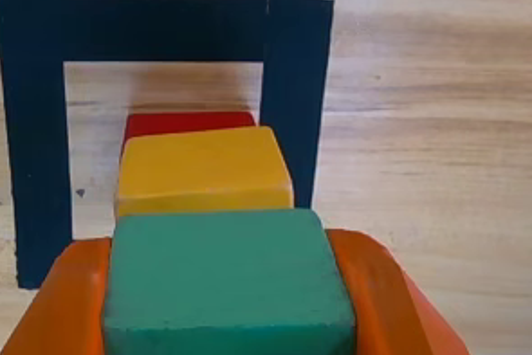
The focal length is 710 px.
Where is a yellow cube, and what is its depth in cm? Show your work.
Position in the image: (219, 170)
Edges: (119, 175), (285, 166)
Apparent span = √((285 − 119)² + (175 − 166)²) = 166 px
Real span ≈ 3.7 cm
Distance = focal length × real span / apparent span = 710 × 3.7 / 166 = 15.8 cm
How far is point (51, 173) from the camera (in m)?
0.238
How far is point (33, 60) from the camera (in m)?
0.222
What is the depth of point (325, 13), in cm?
21.5
